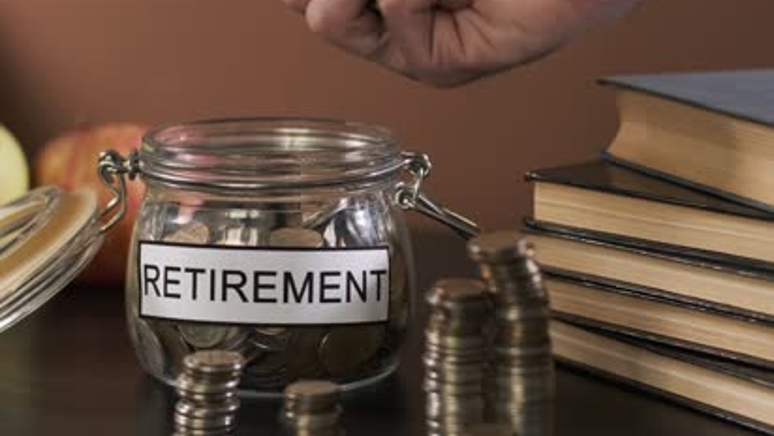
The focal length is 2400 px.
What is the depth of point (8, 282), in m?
0.88
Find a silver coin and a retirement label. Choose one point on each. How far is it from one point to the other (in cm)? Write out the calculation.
Silver coin: at (350, 348), depth ≈ 82.6 cm
Retirement label: at (263, 284), depth ≈ 81.2 cm
Difference across the image ≈ 3.7 cm
Depth difference = 82.6 - 81.2 = 1.4 cm
Distance = √(difference across the image² + depth difference²) = √(3.7² + 1.4²) = 4.0 cm
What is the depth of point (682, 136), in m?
0.86
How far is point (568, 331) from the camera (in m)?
0.87
